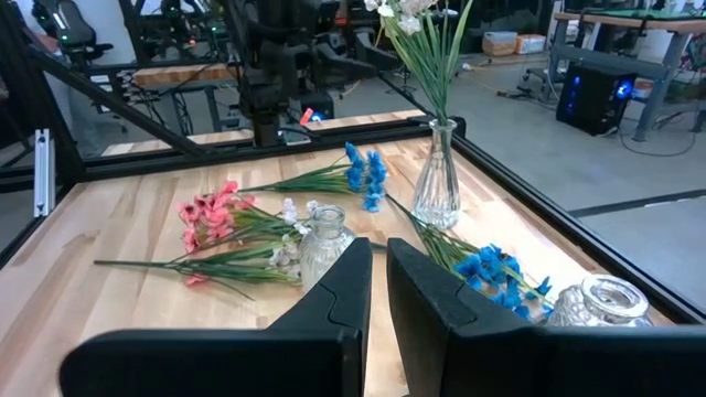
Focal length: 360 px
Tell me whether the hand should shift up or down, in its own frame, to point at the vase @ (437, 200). To aim directly at the vase @ (437, 200), the end effector must shift, in its own frame, down.
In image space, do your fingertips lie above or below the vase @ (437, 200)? In the shot, the fingertips are below the vase @ (437, 200).
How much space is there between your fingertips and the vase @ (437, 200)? The gap between the jaw tips and the vase @ (437, 200) is about 0.34 metres.
